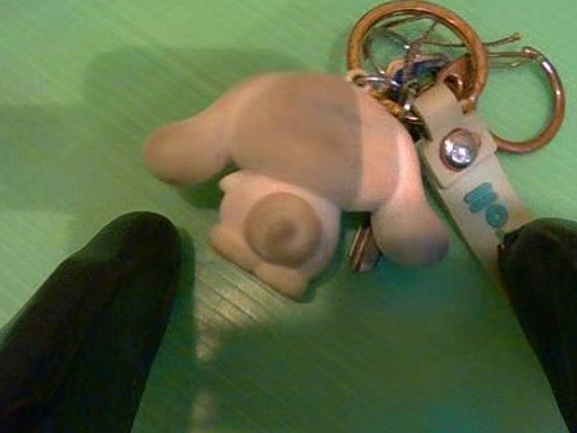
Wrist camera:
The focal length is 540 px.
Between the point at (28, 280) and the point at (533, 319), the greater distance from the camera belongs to the point at (28, 280).
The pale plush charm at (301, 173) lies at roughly 9.0cm from the camera.
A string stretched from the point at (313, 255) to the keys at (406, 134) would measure 2.9cm.
